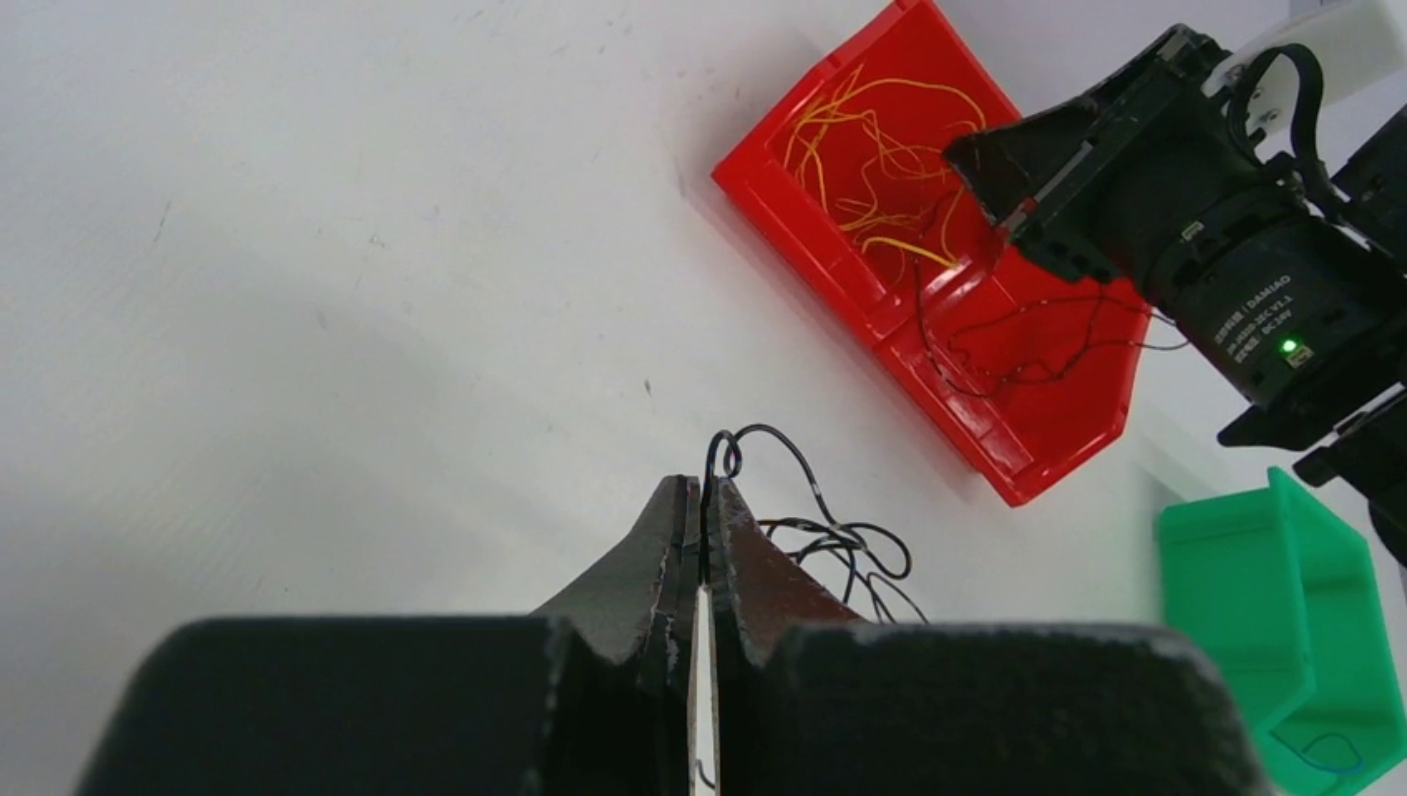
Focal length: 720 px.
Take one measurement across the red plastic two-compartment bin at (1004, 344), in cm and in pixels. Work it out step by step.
Real size ~ 23.7 cm
Edge pixels: (808, 73), (1112, 438)
Size in pixels = sqrt((1112 - 808)**2 + (438 - 73)**2) = 475 px
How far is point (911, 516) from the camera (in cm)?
38.1
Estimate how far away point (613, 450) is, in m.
0.300
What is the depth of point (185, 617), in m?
0.208
